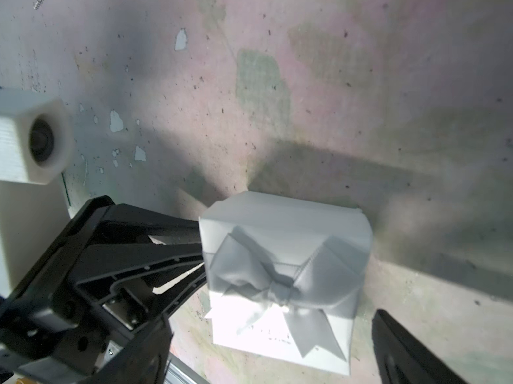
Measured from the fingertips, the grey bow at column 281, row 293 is 0.013 meters away.
